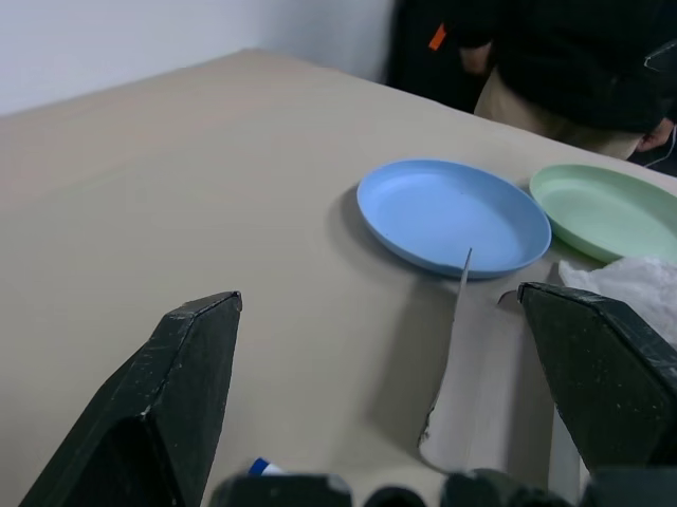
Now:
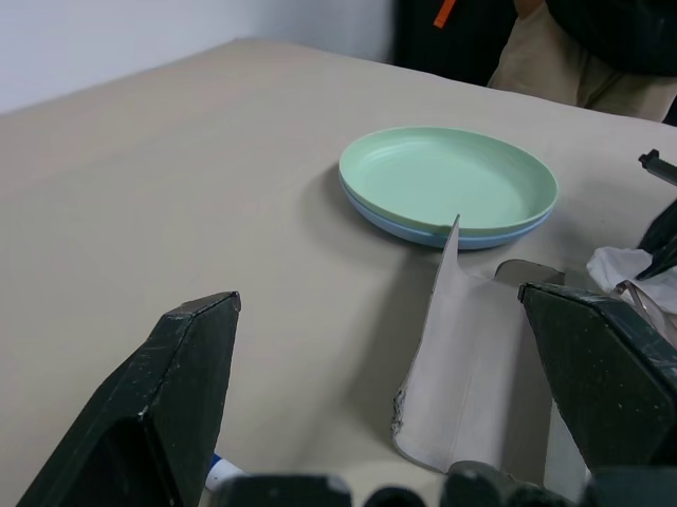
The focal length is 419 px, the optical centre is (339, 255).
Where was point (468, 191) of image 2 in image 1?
[470, 222]
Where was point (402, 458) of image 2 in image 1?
[424, 465]
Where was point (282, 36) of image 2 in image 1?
[287, 49]
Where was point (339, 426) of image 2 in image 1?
[367, 435]
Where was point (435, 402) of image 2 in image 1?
[451, 417]
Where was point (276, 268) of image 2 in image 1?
[301, 287]
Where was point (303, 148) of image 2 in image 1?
[316, 169]
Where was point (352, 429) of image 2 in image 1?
[379, 438]
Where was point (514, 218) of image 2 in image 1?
[512, 249]
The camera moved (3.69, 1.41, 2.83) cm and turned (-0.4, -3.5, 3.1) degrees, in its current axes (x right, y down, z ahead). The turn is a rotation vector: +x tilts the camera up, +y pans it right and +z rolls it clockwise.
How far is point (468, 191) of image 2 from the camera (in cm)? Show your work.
Same point in image 1: (470, 222)
Lens distortion: small
With the camera's turn undone = (470, 222) rotated by (0.4, 3.5, -3.1) degrees = (497, 210)
Shift in x = 497 - 468 = 29 px
Pixels from centre = 497 - 339 = 158 px
Depth = (focal length × move right - pixels from centre × move ahead) / shift = (419 × 3.69 - 158 × 2.83) / 29 = (1546.11 - 447.14) / 29 = 1098.97 / 29 = 37.9 cm
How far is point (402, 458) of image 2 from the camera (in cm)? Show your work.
Same point in image 1: (424, 465)
Lens distortion: small
With the camera's turn undone = (424, 465) rotated by (0.4, 3.5, -3.1) degrees = (462, 459)
Shift in x = 462 - 402 = 60 px
Pixels from centre = 462 - 339 = 123 px
Depth = (focal length × move right - pixels from centre × move ahead) / shift = (419 × 3.69 - 123 × 2.83) / 60 = (1546.11 - 348.09) / 60 = 1198.02 / 60 = 20.0 cm
